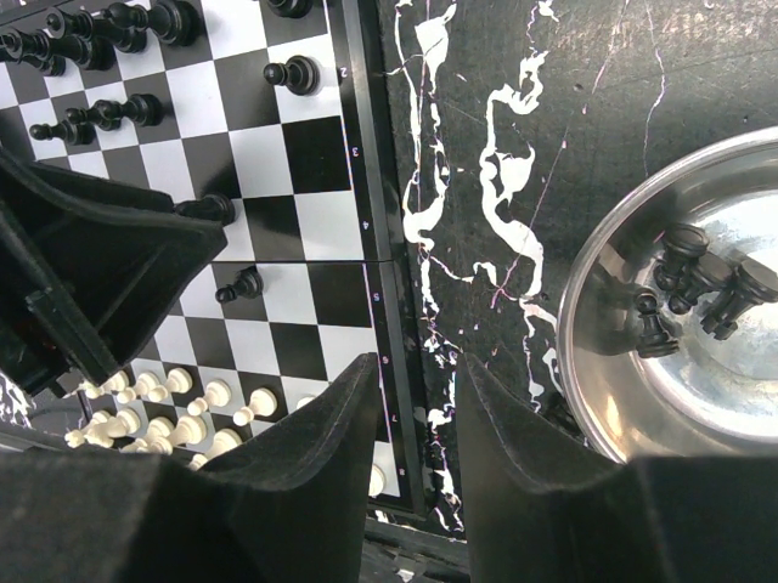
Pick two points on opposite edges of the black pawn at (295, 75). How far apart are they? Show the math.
Physical span ≈ 2.2 cm
Endpoints: (264, 75), (319, 75)
Span in the image = 319 - 264 = 55 px
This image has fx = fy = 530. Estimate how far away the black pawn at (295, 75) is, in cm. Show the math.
Distance = focal length · physical span / span in the image = 530 · 2.2 / 55 = 21.2 cm
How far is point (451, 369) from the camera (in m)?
0.258
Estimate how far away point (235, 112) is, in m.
0.242
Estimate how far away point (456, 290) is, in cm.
24.3
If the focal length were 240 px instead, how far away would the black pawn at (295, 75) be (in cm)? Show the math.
Distance = focal length · physical span / span in the image = 240 · 2.2 / 55 = 9.6 cm
